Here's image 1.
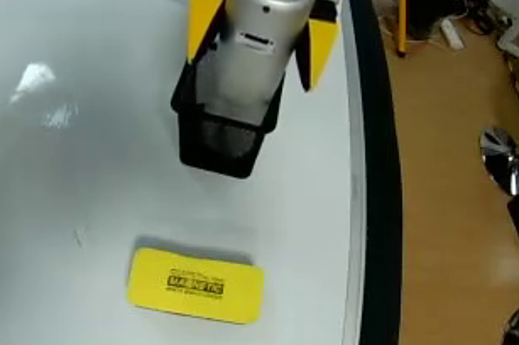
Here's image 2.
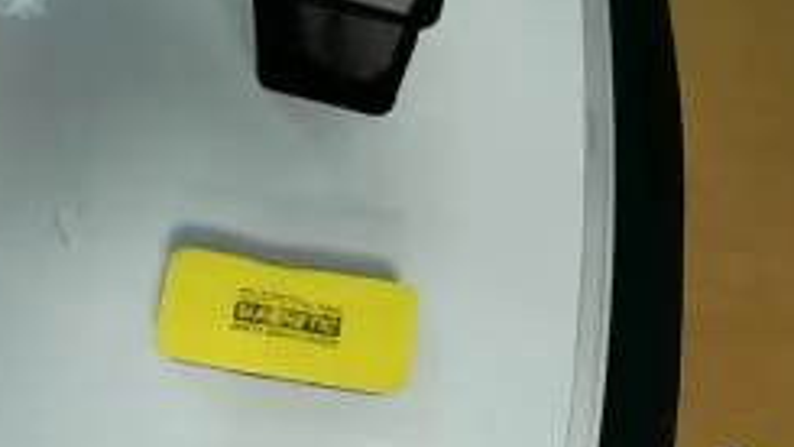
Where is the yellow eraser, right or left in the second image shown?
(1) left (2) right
1

